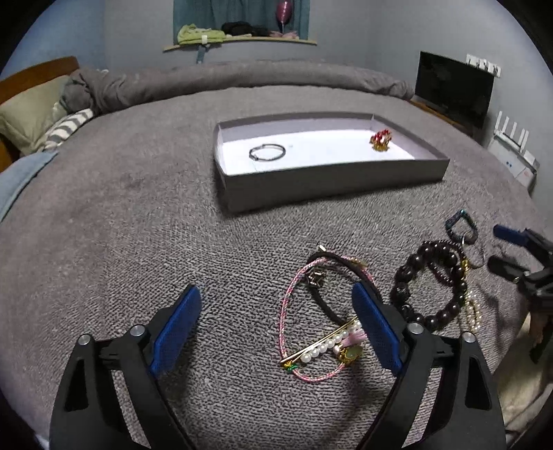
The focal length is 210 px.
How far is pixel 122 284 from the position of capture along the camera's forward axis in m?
0.115

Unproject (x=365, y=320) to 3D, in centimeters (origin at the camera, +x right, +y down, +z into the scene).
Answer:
(4.3, 4.4, 8.9)

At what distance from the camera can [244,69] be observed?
2.208ft

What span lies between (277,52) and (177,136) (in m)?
2.217

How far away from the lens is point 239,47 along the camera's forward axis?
1.592 metres

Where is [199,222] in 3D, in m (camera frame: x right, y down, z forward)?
(-0.066, -0.006, 0.173)

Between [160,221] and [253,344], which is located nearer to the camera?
[253,344]

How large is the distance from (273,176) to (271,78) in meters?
0.779

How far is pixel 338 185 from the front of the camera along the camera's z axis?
0.613ft

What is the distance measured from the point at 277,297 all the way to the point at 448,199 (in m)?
0.241

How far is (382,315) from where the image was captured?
0.077 m

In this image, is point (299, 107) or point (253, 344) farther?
point (299, 107)

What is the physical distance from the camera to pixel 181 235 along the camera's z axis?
0.508 feet

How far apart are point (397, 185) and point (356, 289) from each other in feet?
0.537

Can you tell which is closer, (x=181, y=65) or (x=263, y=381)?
(x=263, y=381)

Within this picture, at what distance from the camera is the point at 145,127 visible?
15.86 inches

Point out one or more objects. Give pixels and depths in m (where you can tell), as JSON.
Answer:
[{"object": "dark television", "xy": [453, 90]}, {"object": "pink cord bracelet", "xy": [283, 313]}, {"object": "grey tray", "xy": [332, 181], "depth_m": 0.182}, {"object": "thin ring bracelet", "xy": [266, 151]}, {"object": "grey blanket", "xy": [120, 243], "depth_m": 0.142}]

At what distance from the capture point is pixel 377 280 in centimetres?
13.8
